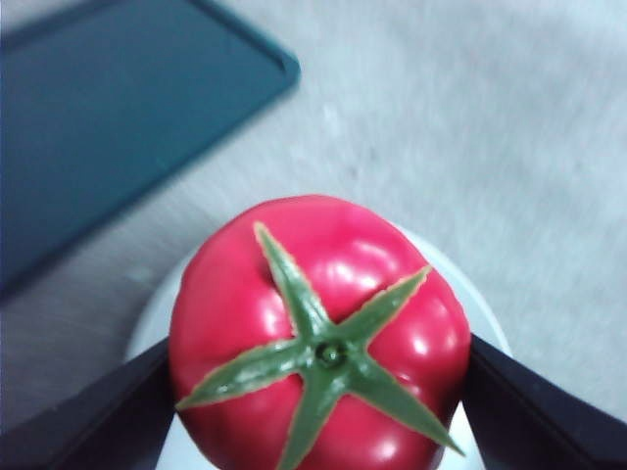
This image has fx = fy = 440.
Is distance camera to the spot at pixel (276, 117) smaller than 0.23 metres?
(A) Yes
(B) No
B
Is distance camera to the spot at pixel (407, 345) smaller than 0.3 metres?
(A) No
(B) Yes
B
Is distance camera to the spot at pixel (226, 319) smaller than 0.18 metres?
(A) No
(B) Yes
B
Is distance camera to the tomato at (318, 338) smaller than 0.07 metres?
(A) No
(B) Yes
A
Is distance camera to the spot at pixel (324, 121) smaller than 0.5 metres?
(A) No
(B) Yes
B
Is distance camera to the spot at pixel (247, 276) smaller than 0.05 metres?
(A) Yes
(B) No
B
